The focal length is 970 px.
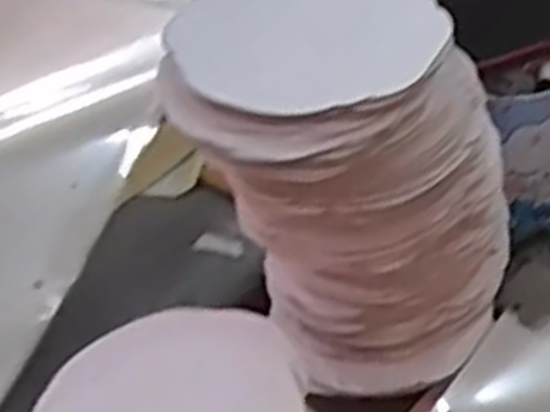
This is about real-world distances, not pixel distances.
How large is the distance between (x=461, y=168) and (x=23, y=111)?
0.409m

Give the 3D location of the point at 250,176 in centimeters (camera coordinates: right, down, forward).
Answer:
(-1.0, -1.5, 49.0)

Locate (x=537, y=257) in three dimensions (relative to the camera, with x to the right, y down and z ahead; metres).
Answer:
(0.194, 0.040, 0.712)

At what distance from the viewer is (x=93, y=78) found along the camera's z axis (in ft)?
2.665

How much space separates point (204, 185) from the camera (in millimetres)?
855

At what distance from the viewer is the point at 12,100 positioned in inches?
31.44

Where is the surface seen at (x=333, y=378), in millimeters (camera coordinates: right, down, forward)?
(38, 105, 619)

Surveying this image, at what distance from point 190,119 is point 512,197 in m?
0.309

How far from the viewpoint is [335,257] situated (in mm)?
544

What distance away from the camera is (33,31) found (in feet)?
3.051

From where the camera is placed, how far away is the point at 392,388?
0.622 meters

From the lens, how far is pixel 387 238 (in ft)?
1.728

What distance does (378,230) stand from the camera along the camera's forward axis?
0.520 meters

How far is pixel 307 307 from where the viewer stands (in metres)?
0.625
